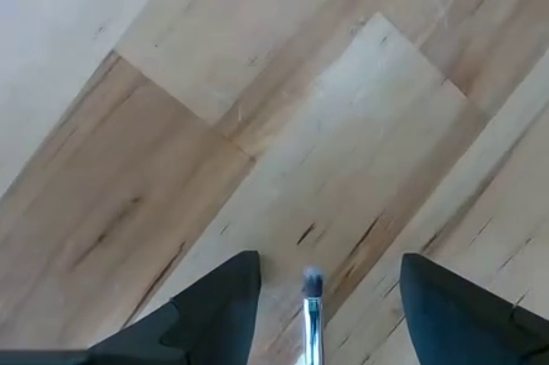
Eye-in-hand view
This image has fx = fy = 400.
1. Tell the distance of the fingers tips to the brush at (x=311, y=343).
2.2 cm
